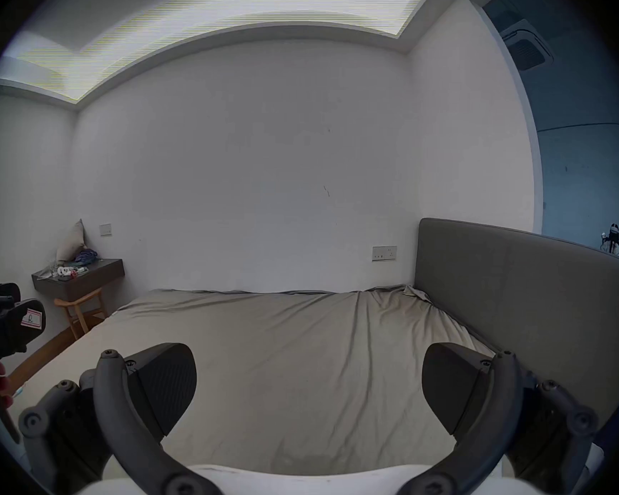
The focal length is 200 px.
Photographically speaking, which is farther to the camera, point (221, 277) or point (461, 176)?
point (221, 277)

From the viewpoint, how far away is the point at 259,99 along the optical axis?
103.8 cm

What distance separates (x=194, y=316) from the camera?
93.8cm

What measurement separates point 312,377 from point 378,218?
100.0 centimetres

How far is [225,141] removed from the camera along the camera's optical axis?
1.08 metres

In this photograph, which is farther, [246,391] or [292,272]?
[292,272]

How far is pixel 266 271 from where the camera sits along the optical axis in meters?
1.27

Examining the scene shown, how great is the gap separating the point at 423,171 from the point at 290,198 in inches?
36.39

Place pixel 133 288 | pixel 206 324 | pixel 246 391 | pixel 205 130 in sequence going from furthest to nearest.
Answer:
pixel 133 288, pixel 205 130, pixel 206 324, pixel 246 391

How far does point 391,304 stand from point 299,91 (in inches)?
56.32

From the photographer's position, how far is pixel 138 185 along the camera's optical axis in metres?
1.08

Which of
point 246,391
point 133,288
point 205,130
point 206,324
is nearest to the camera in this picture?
point 246,391

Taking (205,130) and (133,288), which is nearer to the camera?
(205,130)

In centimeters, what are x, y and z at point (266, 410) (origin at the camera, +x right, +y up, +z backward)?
(-12.1, -46.4, -45.0)

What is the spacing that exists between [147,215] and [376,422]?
5.488 ft

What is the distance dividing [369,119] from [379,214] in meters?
0.62

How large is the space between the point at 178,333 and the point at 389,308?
1108 millimetres

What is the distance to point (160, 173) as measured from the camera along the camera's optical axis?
108.4 centimetres

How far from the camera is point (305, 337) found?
0.82m

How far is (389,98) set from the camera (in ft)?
3.49

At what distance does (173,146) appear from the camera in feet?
3.46

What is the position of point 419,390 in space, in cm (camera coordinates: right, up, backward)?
(35.2, -45.5, -48.1)

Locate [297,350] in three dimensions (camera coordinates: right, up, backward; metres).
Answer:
(-0.046, -0.407, -0.736)
